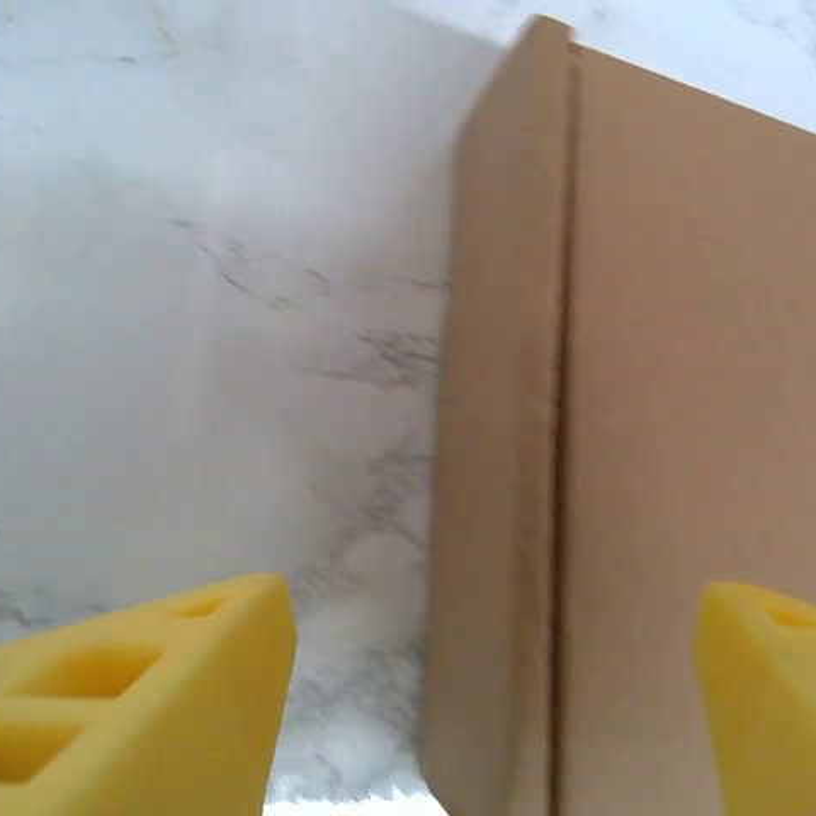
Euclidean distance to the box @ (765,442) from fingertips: 0.077 metres
